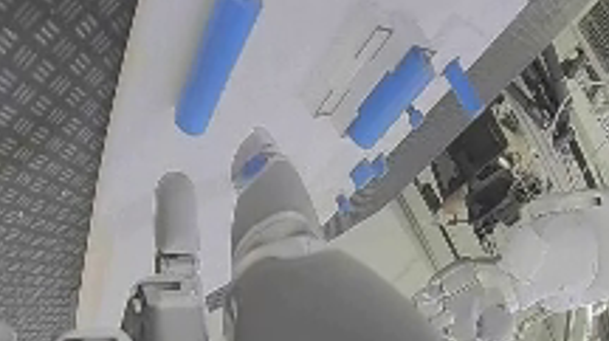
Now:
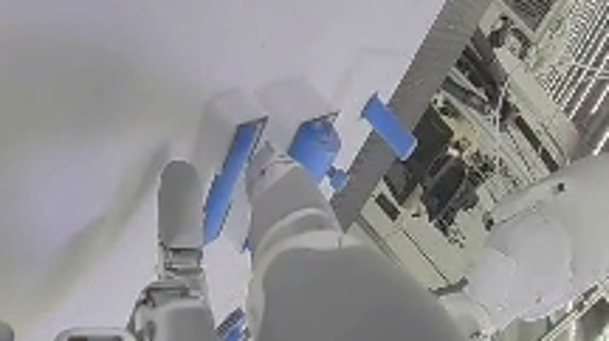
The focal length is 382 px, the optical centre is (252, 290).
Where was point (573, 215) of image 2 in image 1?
[605, 227]
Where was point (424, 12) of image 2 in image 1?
[506, 5]
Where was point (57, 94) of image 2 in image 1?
out of view
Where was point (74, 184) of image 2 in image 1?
[274, 11]
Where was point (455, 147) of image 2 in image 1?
[507, 159]
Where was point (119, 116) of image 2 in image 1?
out of view
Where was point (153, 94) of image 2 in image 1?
out of view
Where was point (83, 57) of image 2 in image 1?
out of view
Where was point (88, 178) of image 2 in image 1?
[281, 12]
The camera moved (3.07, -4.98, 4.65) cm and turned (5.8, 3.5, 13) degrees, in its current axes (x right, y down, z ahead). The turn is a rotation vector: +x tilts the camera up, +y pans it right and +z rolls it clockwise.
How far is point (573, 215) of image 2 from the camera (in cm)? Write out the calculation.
Same point in image 1: (605, 227)
Lens distortion: too large to triangulate
Estimated depth ≈ 31.3 cm
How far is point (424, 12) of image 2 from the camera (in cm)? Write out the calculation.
Same point in image 1: (506, 5)
Lens distortion: too large to triangulate
Estimated depth ≈ 25.7 cm
